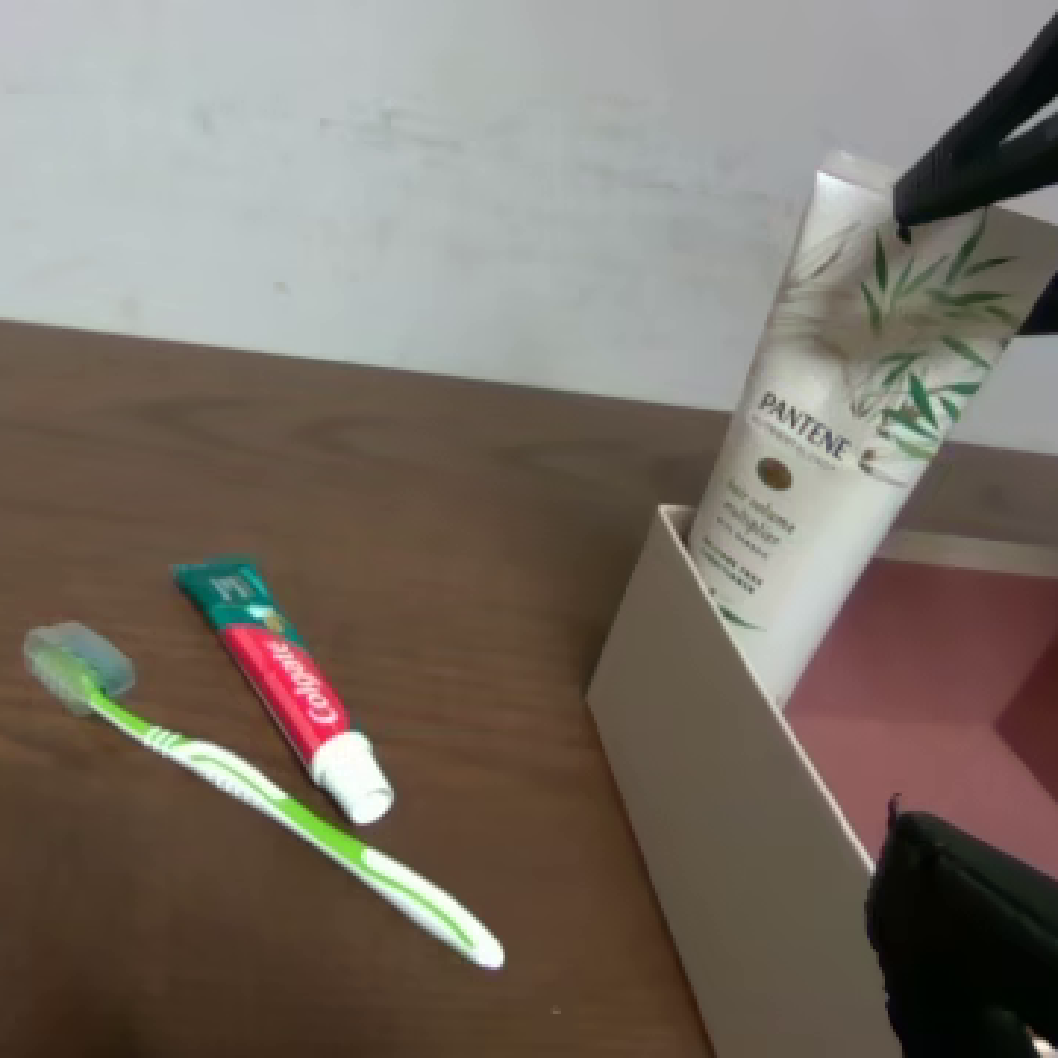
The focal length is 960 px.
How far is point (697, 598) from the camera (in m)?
0.28
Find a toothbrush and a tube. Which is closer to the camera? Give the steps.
Toothbrush: pixel (80, 665), depth: about 32.5 cm
Tube: pixel (897, 312), depth: about 24.3 cm
Depths: 24.3 < 32.5
Closer: tube
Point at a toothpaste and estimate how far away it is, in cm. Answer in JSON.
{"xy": [224, 586], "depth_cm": 37.6}
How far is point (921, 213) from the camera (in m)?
0.22
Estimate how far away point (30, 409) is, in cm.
49.1
